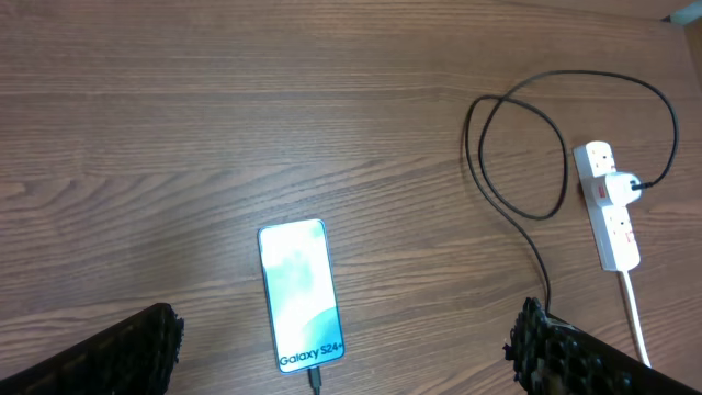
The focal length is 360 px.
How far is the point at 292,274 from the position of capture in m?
0.399

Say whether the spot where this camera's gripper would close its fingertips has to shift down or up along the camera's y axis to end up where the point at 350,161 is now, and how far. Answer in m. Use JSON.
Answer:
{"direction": "up", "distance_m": 0.080}

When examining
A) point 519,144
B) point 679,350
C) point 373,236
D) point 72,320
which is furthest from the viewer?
point 679,350

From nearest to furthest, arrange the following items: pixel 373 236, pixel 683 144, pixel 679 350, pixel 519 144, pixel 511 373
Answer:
pixel 373 236 → pixel 511 373 → pixel 519 144 → pixel 679 350 → pixel 683 144

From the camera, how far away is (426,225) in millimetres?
475

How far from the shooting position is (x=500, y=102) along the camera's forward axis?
553 mm

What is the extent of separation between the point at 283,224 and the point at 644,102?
73.4cm

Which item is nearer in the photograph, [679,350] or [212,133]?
[212,133]

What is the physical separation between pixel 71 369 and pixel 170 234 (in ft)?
1.116

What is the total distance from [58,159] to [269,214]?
0.213 meters

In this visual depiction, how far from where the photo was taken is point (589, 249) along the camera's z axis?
57.1 cm

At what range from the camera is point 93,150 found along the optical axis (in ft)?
1.184

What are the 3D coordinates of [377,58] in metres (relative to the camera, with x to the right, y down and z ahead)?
(0.036, -0.194, 0.494)

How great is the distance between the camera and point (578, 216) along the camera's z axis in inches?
22.59

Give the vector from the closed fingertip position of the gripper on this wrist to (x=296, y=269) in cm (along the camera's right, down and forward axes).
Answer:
(-6.1, 4.6, 30.6)

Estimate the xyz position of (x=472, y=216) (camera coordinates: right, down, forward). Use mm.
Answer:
(170, 26, 503)

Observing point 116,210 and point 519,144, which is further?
point 519,144

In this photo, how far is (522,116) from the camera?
0.567 metres

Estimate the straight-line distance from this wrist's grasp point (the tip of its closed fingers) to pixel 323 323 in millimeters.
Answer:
325

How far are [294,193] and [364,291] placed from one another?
5.71 inches

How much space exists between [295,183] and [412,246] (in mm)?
171

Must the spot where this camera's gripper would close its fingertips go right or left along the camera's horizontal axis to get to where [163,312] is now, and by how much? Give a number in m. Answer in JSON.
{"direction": "left", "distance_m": 0.047}

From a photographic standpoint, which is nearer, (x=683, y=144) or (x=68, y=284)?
(x=68, y=284)

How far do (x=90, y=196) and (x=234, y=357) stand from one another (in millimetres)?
219

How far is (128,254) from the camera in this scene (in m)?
0.356

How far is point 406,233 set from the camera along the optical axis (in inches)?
18.24

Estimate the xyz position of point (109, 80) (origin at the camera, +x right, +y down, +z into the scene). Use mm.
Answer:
(-259, -126, 376)
